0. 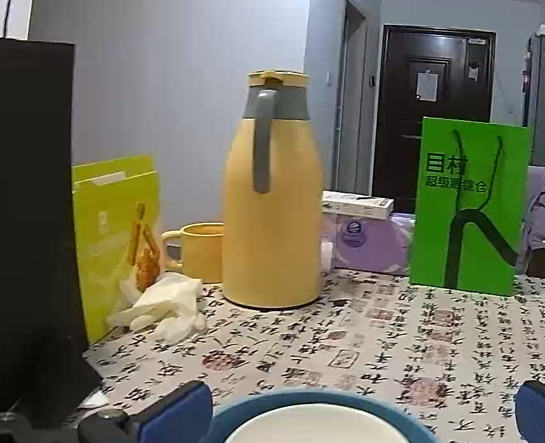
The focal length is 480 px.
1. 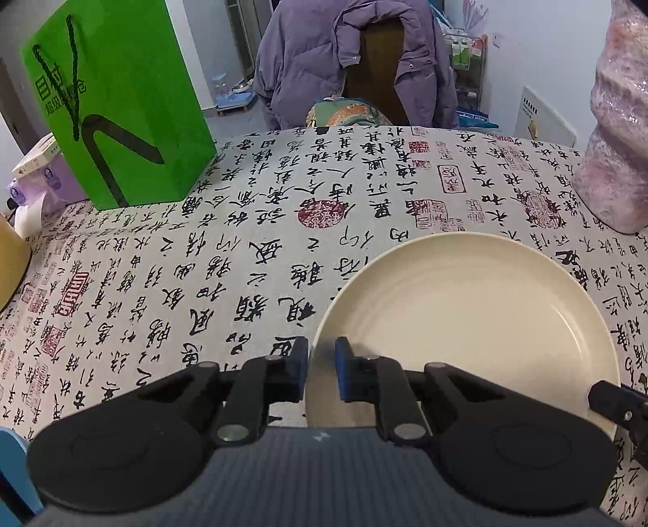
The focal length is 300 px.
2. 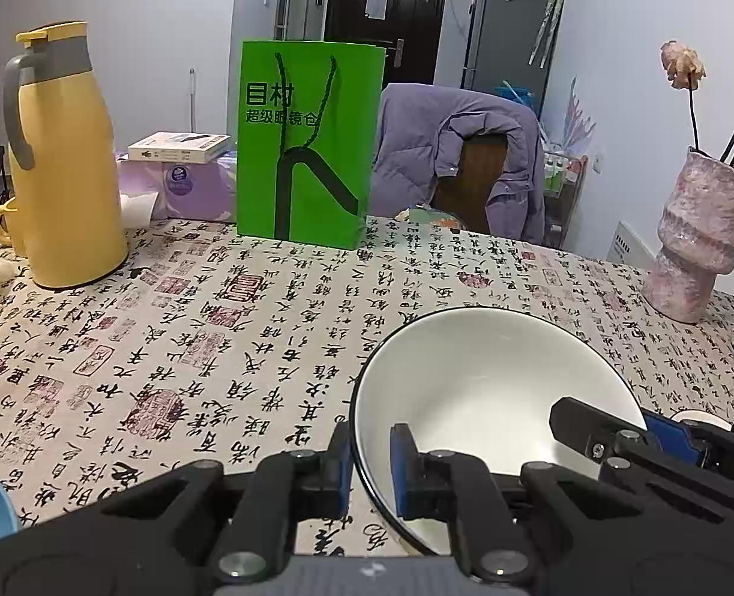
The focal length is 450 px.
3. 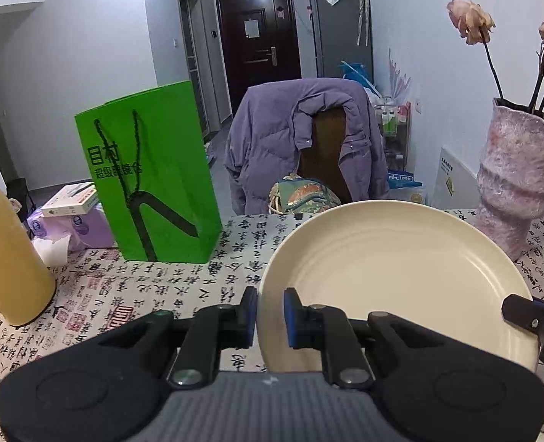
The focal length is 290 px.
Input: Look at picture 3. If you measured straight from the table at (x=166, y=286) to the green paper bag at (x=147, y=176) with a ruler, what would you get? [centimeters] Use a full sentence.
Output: Measured point to point, the table at (x=166, y=286) and the green paper bag at (x=147, y=176) are 17 centimeters apart.
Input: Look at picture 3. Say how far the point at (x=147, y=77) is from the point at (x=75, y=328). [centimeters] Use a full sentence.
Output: The estimated distance from the point at (x=75, y=328) to the point at (x=147, y=77) is 260 centimeters.
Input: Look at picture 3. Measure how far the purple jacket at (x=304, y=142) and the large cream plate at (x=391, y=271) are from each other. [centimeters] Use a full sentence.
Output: The segment joining the purple jacket at (x=304, y=142) and the large cream plate at (x=391, y=271) has a length of 87 centimeters.
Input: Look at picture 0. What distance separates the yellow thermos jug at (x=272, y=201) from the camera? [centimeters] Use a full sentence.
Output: The camera's distance to the yellow thermos jug at (x=272, y=201) comes out to 62 centimeters.
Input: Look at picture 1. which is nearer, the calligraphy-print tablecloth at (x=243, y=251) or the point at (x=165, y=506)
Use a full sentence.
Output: Between the calligraphy-print tablecloth at (x=243, y=251) and the point at (x=165, y=506), the lens is nearest to the point at (x=165, y=506).
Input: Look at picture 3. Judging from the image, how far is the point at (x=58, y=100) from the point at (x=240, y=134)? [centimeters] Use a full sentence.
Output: The 3D distance between the point at (x=58, y=100) and the point at (x=240, y=134) comes to 288 centimeters.
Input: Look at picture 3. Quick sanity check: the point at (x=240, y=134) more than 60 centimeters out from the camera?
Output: yes
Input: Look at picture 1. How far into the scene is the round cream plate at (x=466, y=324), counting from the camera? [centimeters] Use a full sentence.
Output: The depth at the round cream plate at (x=466, y=324) is 18 centimeters.
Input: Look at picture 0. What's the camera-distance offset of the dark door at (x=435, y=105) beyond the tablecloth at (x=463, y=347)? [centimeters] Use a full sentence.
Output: The dark door at (x=435, y=105) sits deeper in the scene than the tablecloth at (x=463, y=347), by 434 centimeters.
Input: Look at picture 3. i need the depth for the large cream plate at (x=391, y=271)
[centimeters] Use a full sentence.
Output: Looking through the camera, the large cream plate at (x=391, y=271) is about 20 centimeters away.
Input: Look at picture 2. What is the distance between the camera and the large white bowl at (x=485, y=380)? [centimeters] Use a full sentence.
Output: The range from the camera to the large white bowl at (x=485, y=380) is 20 centimeters.
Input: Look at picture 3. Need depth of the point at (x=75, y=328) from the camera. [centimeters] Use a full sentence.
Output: From the lens, the point at (x=75, y=328) is about 35 centimeters away.
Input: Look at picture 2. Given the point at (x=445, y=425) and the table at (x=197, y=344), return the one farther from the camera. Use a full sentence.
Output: Checking the point at (x=445, y=425) against the table at (x=197, y=344), the farther from the camera turns out to be the table at (x=197, y=344).
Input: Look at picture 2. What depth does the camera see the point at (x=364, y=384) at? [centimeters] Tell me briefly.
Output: The point at (x=364, y=384) is at a depth of 16 centimeters.
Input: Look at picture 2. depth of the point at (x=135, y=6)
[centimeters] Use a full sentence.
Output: Relative to the camera, the point at (x=135, y=6) sits at a depth of 226 centimeters.
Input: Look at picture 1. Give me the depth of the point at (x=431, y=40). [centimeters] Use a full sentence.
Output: The camera sees the point at (x=431, y=40) at a depth of 62 centimeters.
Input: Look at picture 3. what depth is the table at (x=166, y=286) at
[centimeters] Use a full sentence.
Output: The distance from the camera to the table at (x=166, y=286) is 41 centimeters.
